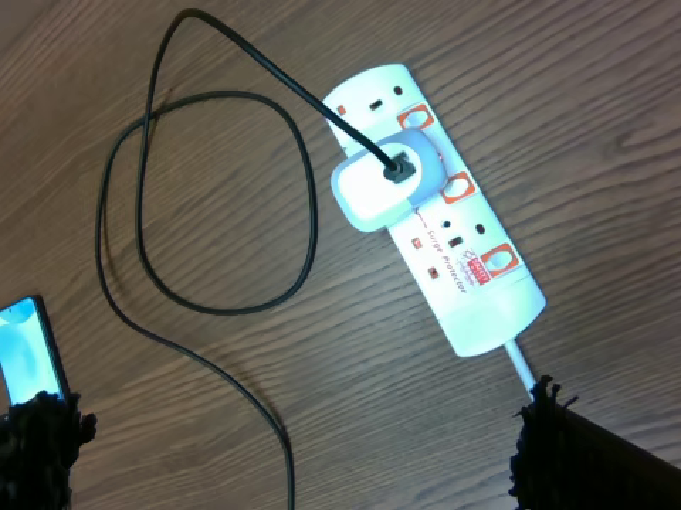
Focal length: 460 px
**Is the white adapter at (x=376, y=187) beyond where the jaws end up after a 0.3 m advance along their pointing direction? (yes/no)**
No

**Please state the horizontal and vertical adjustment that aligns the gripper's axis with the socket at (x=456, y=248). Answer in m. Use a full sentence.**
To center the socket at (x=456, y=248) on the tool axis, the gripper moves 0.099 m to the right and 0.051 m down.

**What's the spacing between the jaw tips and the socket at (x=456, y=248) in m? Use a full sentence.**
The distance separating the socket at (x=456, y=248) from the fingertips is 0.232 m.

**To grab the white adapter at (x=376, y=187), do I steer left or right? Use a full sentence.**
In the photo, the white adapter at (x=376, y=187) is found to the right of the gripper.

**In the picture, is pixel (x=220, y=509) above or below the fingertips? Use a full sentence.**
In the picture, pixel (x=220, y=509) is below the fingertips.

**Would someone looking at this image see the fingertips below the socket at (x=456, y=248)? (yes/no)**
Yes.

